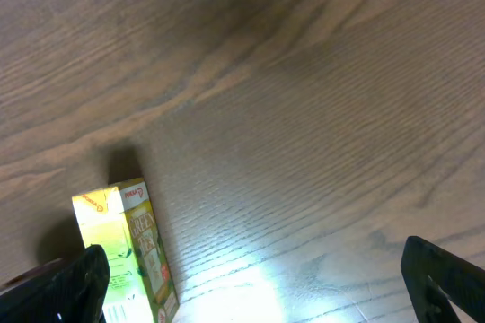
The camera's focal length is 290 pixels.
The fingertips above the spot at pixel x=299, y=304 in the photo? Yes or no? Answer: Yes.
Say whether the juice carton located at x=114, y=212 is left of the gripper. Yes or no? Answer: Yes.
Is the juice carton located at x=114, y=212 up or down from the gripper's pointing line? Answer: You'd move down.
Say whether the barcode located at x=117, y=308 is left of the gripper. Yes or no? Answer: Yes.
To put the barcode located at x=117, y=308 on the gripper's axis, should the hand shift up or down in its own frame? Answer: It's down in the gripper's frame.
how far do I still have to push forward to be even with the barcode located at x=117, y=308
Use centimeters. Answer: 8.5 cm from the fingertips.
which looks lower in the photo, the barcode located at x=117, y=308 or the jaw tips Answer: In the photo, the barcode located at x=117, y=308 appears lower than the jaw tips.
